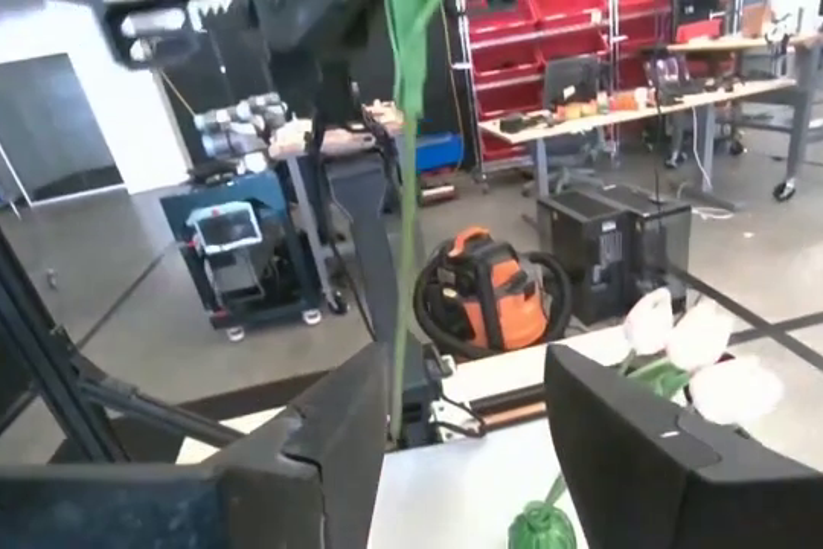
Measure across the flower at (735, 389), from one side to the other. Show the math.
Physical size: about 3.6 cm
Opposite edges: (728, 362), (745, 422)
Apparent size = sqrt((745 - 728)^2 + (422 - 362)^2) = 62 px
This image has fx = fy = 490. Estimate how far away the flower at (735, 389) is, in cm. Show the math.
Distance from the camera = focal length * physical size / apparent size = 490 * 3.6 / 62 = 28.5 cm
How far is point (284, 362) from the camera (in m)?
2.420
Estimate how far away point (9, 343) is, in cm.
49.2
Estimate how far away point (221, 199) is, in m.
2.452
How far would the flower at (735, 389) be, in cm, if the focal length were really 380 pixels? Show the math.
Distance from the camera = focal length * physical size / apparent size = 380 * 3.6 / 62 = 22.1 cm
